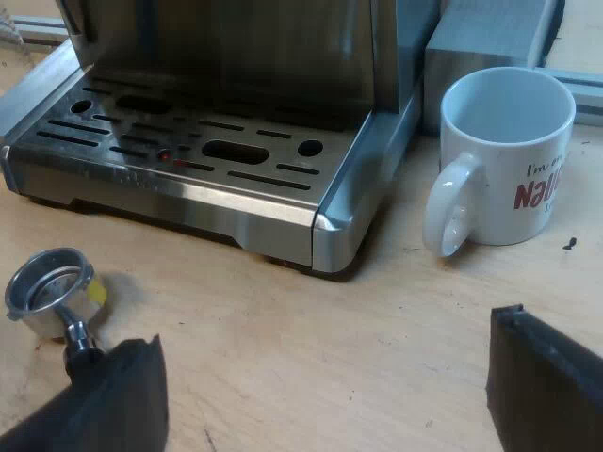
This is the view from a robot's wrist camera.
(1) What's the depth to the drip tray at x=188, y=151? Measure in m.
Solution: 0.447 metres
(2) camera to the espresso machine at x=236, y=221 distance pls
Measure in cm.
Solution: 41.0 centimetres
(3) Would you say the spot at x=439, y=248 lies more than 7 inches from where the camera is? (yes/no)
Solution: yes
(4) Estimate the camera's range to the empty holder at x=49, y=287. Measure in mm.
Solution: 426 millimetres
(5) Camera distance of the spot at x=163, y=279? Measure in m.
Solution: 0.440 metres
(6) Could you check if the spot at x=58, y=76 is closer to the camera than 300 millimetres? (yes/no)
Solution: no
